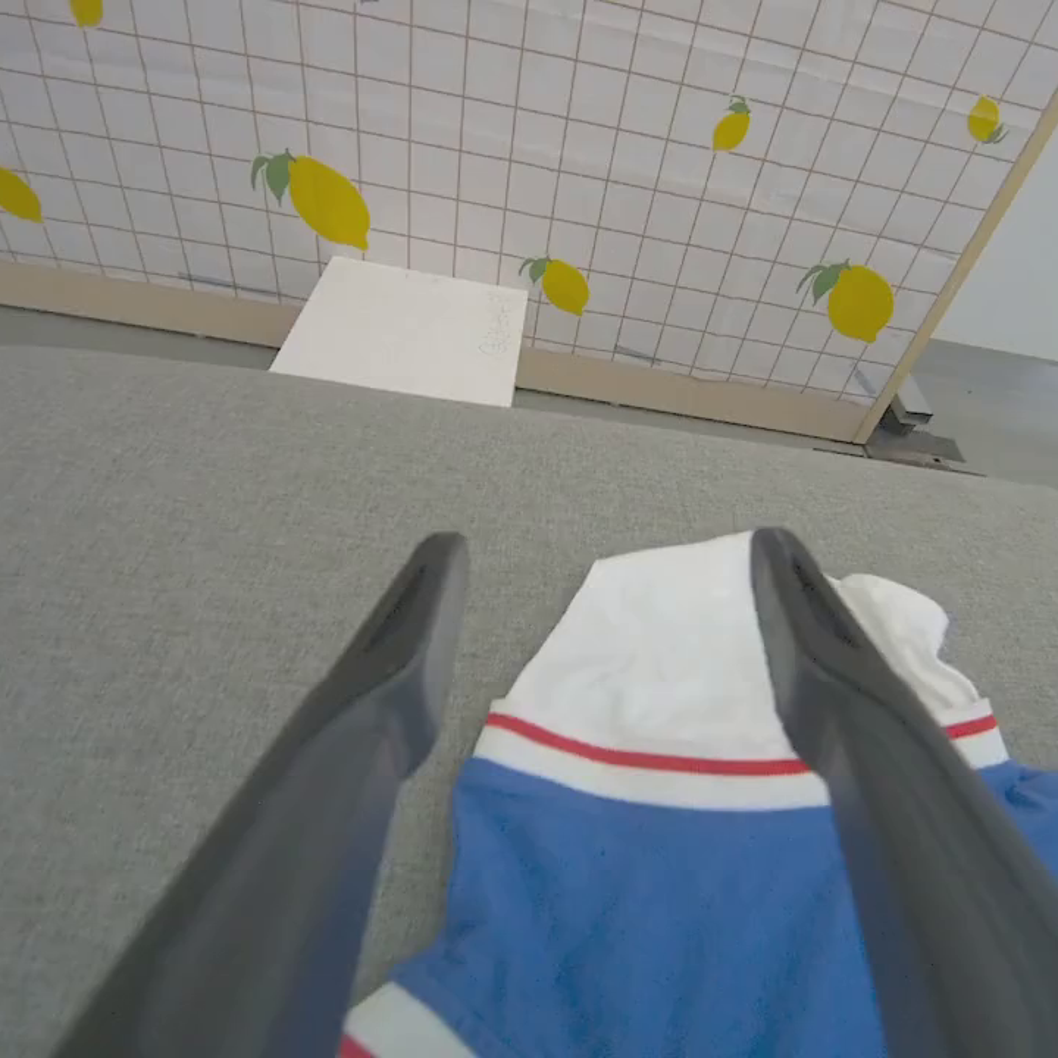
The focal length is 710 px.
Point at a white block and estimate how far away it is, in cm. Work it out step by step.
Pixel: (409, 332)
Opposite edges: (300, 313), (519, 348)
Size in the image = √((519 - 300)² + (348 - 313)²) = 222 px
Actual size ≈ 22.6 cm
Depth = focal length × actual size / size in the image = 710 × 22.6 / 222 = 72.3 cm
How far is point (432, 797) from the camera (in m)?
0.202
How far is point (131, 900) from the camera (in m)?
0.173
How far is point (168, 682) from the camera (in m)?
0.213
